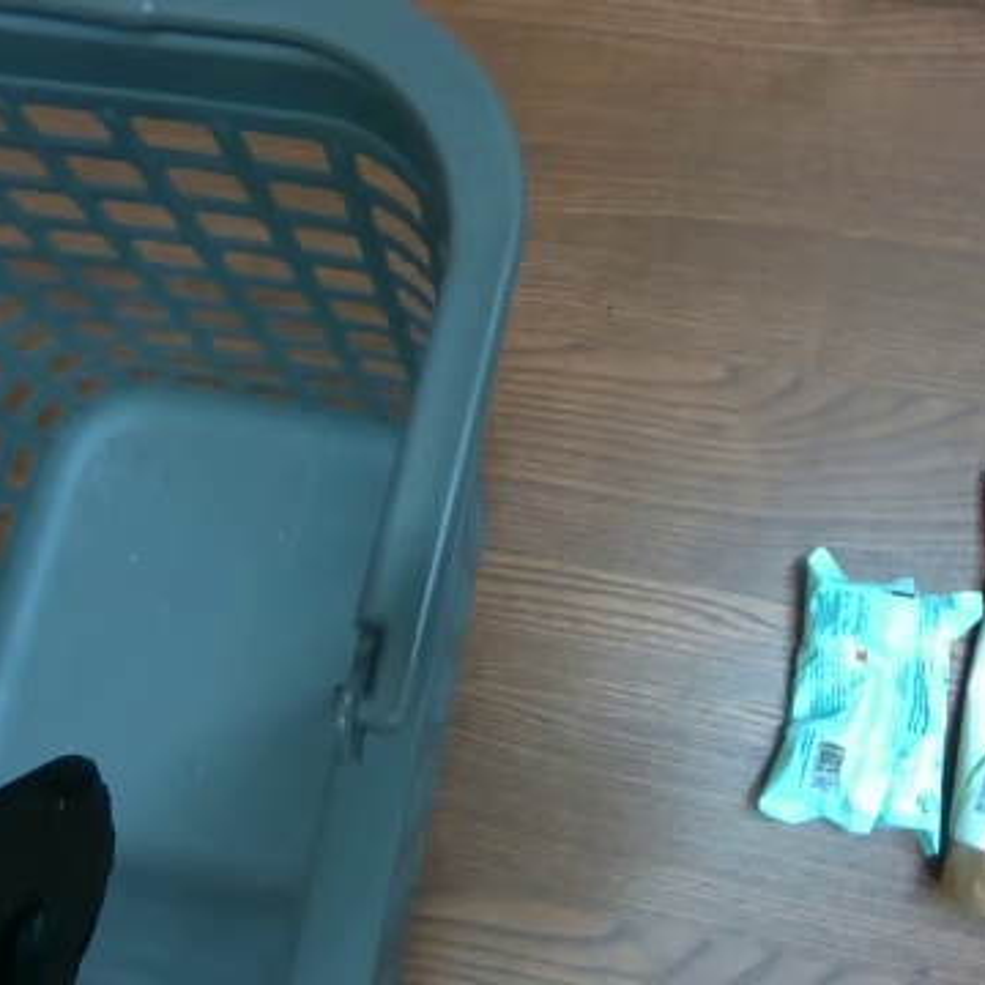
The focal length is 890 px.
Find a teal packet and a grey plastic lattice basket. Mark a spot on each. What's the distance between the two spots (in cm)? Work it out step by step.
Teal packet: at (857, 767), depth: about 39.8 cm
Grey plastic lattice basket: at (105, 236), depth: about 32.0 cm
Difference across the image: about 36.8 cm
Depth difference = 39.8 - 32.0 = 7.8 cm
Total distance = sqrt(difference across the image^2 + depth difference^2) = sqrt(36.8^2 + 7.8^2) = 37.6 cm
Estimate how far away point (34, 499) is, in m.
0.440
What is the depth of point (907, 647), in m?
0.407
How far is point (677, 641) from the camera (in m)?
0.446
